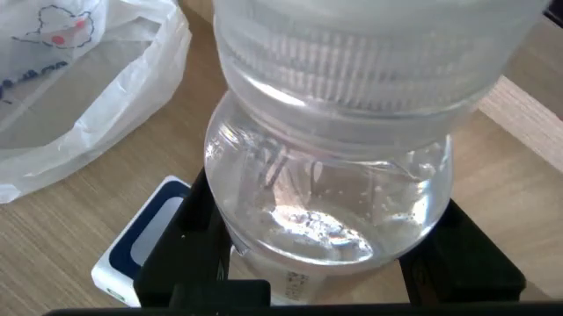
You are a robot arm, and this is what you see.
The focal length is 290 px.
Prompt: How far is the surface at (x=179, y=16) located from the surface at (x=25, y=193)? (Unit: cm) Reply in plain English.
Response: Straight-line distance, the surface at (x=179, y=16) to the surface at (x=25, y=193): 24.5 cm.

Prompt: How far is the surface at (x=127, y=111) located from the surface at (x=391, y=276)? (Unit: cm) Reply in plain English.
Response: Straight-line distance, the surface at (x=127, y=111) to the surface at (x=391, y=276): 36.9 cm.

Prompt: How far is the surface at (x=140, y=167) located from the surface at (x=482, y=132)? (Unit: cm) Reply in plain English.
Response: Straight-line distance, the surface at (x=140, y=167) to the surface at (x=482, y=132): 42.6 cm.

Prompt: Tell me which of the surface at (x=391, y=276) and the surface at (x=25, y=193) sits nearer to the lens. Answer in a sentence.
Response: Of the surface at (x=391, y=276) and the surface at (x=25, y=193), the one in front from the camera's view is the surface at (x=25, y=193).

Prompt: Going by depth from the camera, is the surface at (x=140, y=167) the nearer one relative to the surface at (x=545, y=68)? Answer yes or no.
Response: no

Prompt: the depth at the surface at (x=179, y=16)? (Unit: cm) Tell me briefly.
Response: The surface at (x=179, y=16) sits 33.3 cm from the camera.

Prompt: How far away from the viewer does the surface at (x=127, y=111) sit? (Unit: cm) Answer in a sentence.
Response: The surface at (x=127, y=111) appears at a camera distance of 28.9 cm.

